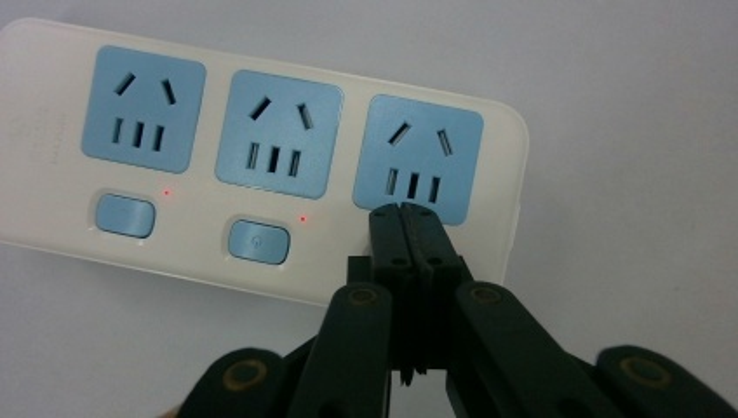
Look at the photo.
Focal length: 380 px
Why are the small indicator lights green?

The small indicator lights are red, not green.

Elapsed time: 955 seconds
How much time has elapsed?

955 seconds.

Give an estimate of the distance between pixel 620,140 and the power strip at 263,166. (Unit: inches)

Best guess: 5.1 inches.

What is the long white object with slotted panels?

A power strip.

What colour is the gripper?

The gripper is black.

